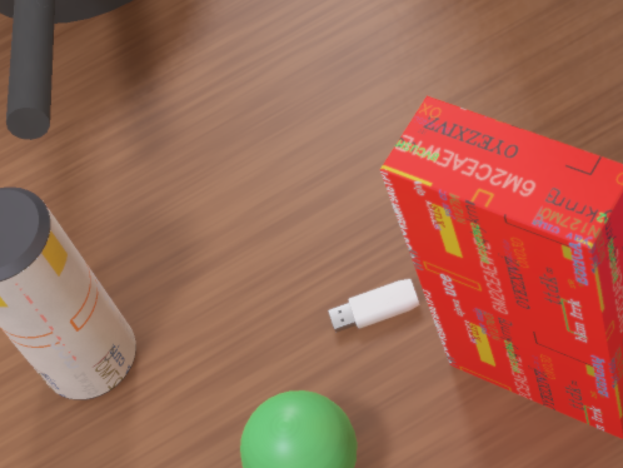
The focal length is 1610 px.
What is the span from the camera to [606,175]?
64.0 centimetres

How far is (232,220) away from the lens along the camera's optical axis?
897mm

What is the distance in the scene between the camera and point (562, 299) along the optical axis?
2.225 ft

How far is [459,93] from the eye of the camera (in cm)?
90.6

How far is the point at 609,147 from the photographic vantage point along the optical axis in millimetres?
864

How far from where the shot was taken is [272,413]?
0.765 meters

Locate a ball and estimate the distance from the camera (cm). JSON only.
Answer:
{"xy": [298, 449], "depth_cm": 75.3}

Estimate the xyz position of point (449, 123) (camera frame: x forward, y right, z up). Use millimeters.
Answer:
(671, 58, 46)

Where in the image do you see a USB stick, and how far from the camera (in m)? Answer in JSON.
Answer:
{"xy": [375, 305], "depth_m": 0.837}

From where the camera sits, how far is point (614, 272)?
2.178ft

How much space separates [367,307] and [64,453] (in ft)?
0.577

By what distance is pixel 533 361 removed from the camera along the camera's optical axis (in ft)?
2.468

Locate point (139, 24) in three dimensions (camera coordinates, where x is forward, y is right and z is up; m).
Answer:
(0.991, -0.106, 0.129)
